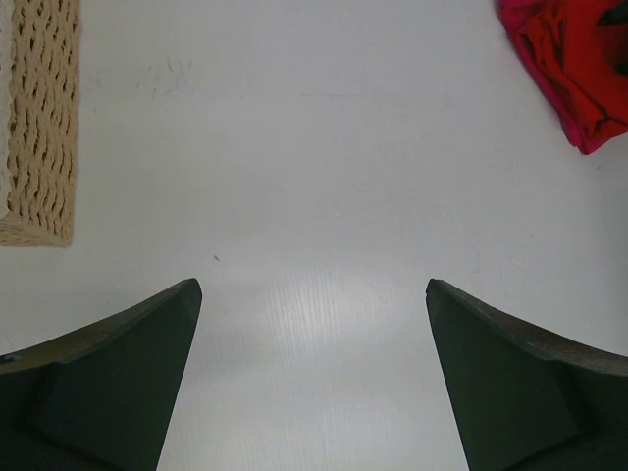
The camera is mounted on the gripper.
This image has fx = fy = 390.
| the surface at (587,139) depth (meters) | 0.501 |
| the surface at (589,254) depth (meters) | 0.500 |
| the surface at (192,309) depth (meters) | 0.140 |
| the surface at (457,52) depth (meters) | 0.494 |
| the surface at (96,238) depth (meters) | 0.353 |
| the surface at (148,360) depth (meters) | 0.104 |
